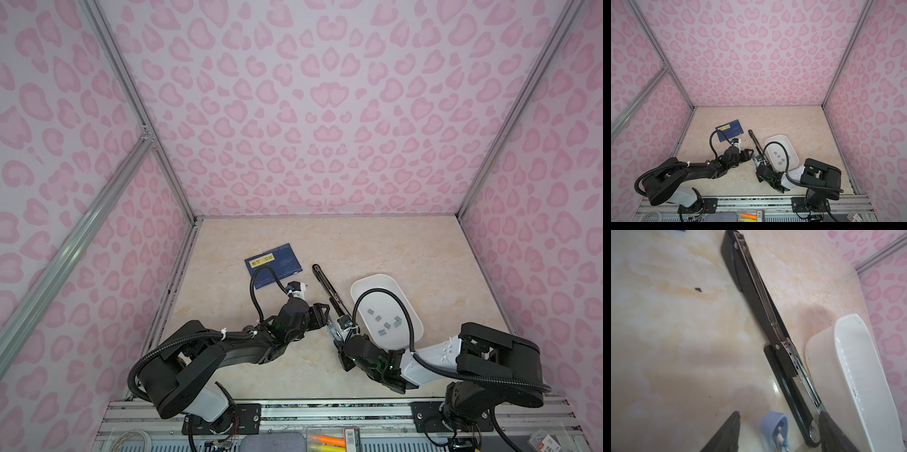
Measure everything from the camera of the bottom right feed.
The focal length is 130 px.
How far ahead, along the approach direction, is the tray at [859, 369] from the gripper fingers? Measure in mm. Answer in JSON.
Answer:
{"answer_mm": 175}
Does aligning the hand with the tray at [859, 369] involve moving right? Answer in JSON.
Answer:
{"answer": true}
